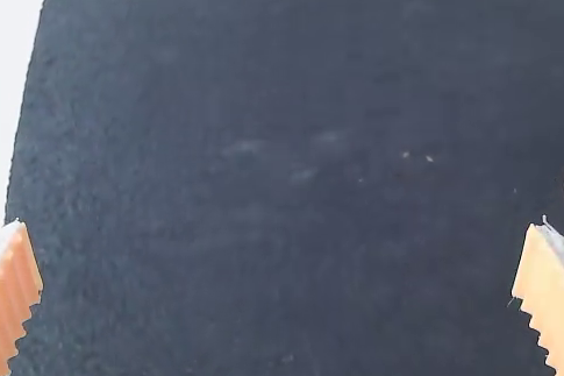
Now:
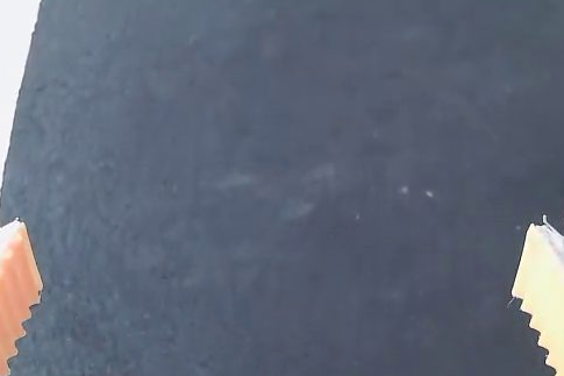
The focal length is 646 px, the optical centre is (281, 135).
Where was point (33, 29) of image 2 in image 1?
[41, 7]
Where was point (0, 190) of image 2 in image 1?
[11, 160]
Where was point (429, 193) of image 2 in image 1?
[430, 158]
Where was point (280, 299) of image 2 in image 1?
[285, 260]
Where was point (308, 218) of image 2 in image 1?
[312, 182]
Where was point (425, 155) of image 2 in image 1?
[423, 122]
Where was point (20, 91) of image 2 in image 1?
[29, 65]
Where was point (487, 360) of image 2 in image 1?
[487, 319]
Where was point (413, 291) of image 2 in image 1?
[414, 252]
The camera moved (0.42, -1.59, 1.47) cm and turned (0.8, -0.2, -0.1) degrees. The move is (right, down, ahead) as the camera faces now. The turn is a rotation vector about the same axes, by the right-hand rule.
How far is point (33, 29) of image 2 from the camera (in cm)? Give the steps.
Same point in image 1: (41, 7)
Lens distortion: too large to triangulate
Depth by eye ≈ 53.0 cm
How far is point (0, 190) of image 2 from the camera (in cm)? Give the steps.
Same point in image 1: (11, 160)
Lens distortion: too large to triangulate
Depth by eye ≈ 43.7 cm
